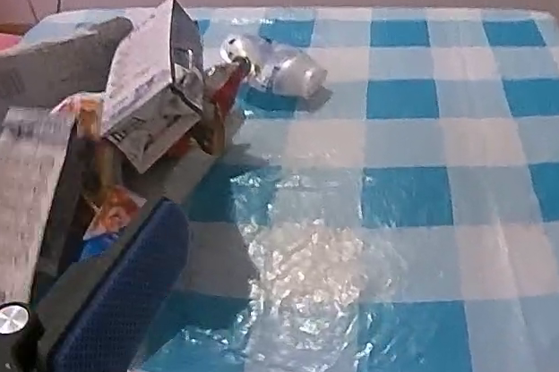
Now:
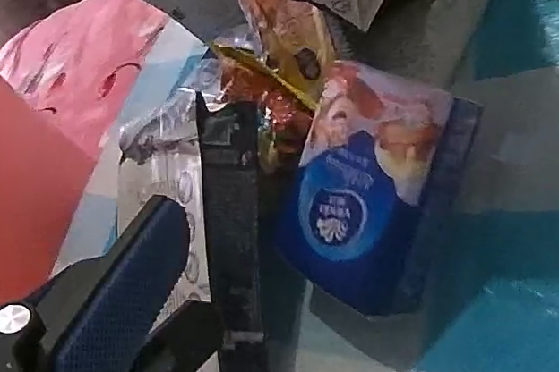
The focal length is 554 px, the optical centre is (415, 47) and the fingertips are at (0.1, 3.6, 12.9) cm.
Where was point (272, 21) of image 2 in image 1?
[92, 152]
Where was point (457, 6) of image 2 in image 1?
[186, 174]
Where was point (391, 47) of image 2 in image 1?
[143, 187]
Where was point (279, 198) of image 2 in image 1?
[68, 252]
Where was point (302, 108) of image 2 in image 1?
[86, 206]
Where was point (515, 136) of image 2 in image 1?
[206, 254]
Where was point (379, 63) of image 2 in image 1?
[135, 194]
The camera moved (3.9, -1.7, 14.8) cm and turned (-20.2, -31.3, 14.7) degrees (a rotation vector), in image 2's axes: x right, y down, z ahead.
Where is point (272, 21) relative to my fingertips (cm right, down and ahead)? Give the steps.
Same point in image 1: (92, 152)
Lens distortion: too large to triangulate
Estimated depth ≈ 23.0 cm
Right of the camera ≈ -6.1 cm
Down from the camera ≈ -1.1 cm
From the fingertips = (right, down, depth) - fingertips = (-6.1, -1.1, 23.0) - (0.1, 3.6, 12.9) = (-6.2, -4.7, 10.1) cm
Would the fingertips close on that exact spot? no
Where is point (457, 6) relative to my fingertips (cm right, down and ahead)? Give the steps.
Same point in image 1: (186, 174)
Lens distortion: too large to triangulate
Estimated depth ≈ 22.2 cm
Right of the camera = (x - centre x) × depth / focal length = (457 - 415) × 22.2 / 554 = 1.7 cm
Down from the camera = (y - centre y) × depth / focal length = (6 - 47) × 22.2 / 554 = -1.6 cm
From the fingertips = (right, down, depth) - fingertips = (1.7, -1.6, 22.2) - (0.1, 3.6, 12.9) = (1.6, -5.2, 9.3) cm
Would the fingertips close on that exact spot? no
